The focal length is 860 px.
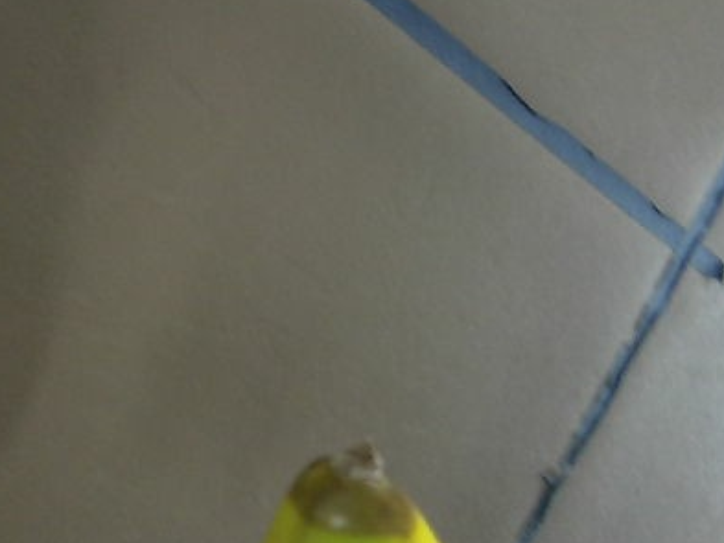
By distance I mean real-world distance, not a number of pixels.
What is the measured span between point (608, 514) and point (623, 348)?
7.6 centimetres

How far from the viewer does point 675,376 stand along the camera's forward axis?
1.293 ft

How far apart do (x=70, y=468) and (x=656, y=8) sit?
28.0cm

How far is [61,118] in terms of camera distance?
255 millimetres

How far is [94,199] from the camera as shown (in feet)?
0.870

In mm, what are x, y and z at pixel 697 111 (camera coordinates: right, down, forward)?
(138, -67, 367)

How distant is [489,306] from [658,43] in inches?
4.94

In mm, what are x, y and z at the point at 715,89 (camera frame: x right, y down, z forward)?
(146, -76, 369)

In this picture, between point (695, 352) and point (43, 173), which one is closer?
point (43, 173)

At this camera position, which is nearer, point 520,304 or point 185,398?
point 185,398

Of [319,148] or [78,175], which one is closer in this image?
[78,175]

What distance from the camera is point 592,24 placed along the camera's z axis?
335 mm

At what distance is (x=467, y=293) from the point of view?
0.336 metres

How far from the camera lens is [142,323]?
0.922ft

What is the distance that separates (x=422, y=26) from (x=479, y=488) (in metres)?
0.185

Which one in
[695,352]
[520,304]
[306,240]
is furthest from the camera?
[695,352]

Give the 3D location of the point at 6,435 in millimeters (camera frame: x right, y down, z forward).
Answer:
(-114, 53, 269)

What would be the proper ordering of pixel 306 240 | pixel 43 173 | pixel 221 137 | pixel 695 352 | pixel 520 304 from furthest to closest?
pixel 695 352
pixel 520 304
pixel 306 240
pixel 221 137
pixel 43 173

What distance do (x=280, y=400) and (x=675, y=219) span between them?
0.609 feet

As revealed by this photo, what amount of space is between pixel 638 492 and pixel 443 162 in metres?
0.184

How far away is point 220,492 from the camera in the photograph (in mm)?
307

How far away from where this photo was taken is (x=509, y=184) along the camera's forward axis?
1.094 feet

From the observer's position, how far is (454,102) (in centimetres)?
31.5
